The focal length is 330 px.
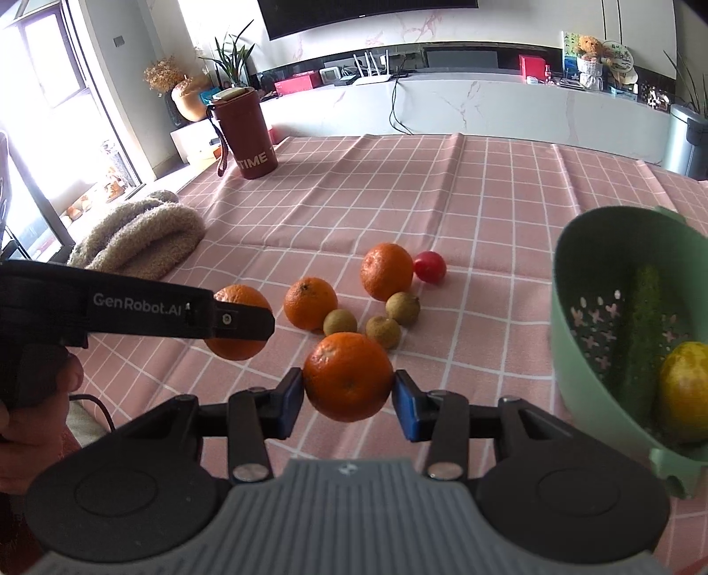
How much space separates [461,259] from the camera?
283mm

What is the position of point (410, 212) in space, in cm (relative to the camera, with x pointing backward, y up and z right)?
(-35.4, 9.5, 6.8)

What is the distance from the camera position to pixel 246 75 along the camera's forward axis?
176.9 cm

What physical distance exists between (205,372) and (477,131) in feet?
5.38

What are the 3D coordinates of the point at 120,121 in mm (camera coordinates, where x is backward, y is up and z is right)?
(-1798, 1332, -1726)

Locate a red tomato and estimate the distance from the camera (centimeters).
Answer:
[429,266], 26.3 centimeters

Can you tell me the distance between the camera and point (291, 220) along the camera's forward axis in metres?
0.39

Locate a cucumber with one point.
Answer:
(642, 327)

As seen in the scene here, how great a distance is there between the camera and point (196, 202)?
532 mm

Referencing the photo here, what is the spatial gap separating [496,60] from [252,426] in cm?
196.4

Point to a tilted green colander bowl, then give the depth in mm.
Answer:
(571, 283), 193 mm

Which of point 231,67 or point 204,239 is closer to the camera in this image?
point 204,239

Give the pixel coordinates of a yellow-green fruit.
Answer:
[686,389]

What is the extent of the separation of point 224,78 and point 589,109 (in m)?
2.20

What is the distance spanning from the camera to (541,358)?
7.92 inches

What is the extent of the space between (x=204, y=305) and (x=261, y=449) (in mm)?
58

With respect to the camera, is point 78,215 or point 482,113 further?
point 78,215

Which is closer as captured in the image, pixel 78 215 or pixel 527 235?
pixel 527 235

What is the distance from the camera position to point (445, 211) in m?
0.34

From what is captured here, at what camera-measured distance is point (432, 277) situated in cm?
26.5

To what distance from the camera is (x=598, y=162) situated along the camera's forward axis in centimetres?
36.8
